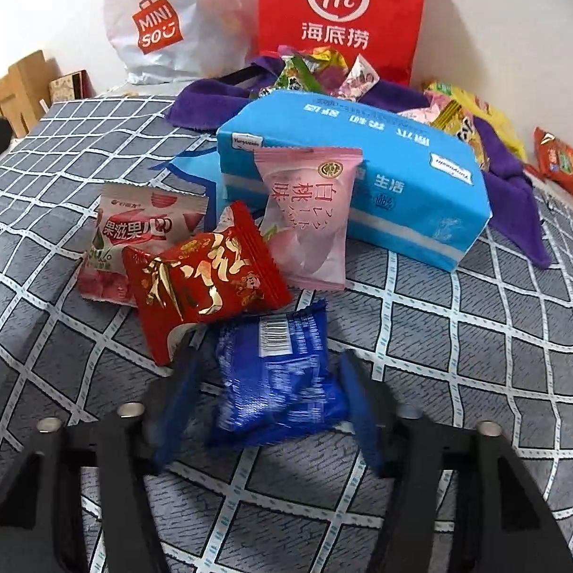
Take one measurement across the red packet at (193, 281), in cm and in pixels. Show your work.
Actual size ~ 6.5 cm
Endpoints: (137, 310), (266, 245)
Apparent size = sqrt((266 - 137)**2 + (310 - 245)**2) = 144 px
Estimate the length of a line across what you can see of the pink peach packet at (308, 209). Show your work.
Actual size ~ 6.9 cm
Endpoints: (308, 147), (308, 289)
Apparent size = 289 - 147 = 142 px
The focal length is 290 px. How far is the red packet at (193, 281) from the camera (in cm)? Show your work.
Distance = focal length * actual size / apparent size = 290 * 6.5 / 144 = 13.1 cm
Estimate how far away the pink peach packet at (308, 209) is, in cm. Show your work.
Distance = focal length * actual size / apparent size = 290 * 6.9 / 142 = 14.1 cm
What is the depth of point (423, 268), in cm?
15.6
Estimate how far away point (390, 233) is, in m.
0.153
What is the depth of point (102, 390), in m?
0.109
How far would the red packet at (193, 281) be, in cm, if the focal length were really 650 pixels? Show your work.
Distance = focal length * actual size / apparent size = 650 * 6.5 / 144 = 29.3 cm
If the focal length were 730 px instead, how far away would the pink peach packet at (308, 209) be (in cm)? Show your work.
Distance = focal length * actual size / apparent size = 730 * 6.9 / 142 = 35.5 cm
